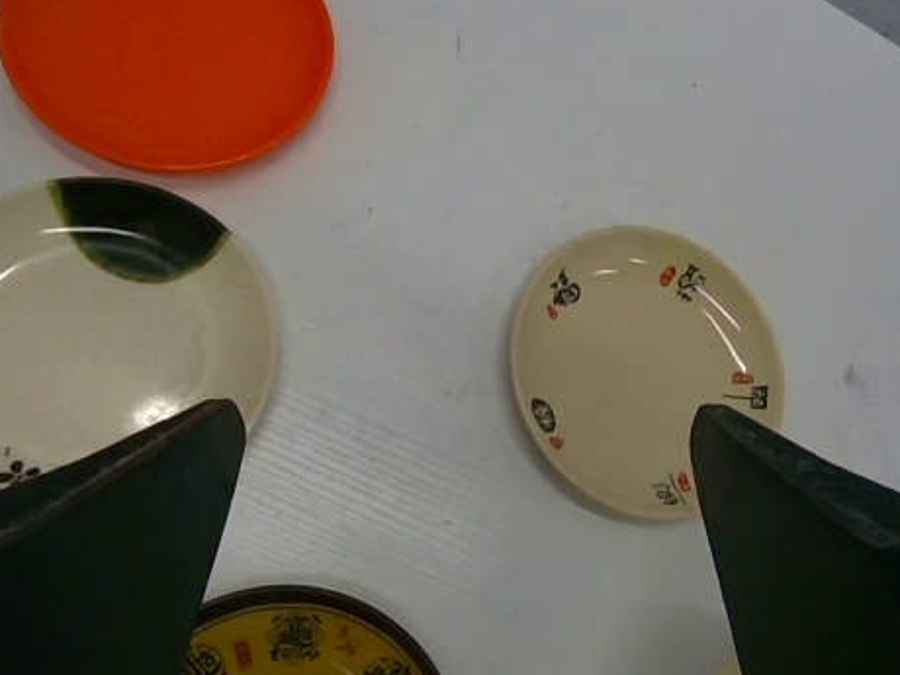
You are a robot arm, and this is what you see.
**Someone sees this photo directly on a screen. Which half, right or left, should they look at to find the cream plate seen at column 634, row 331?**
right

**Suppose the orange plate seen at column 165, row 38 gets flicked horizontally so it leaves the picture as soon as possible. Does it go left or right?**
left

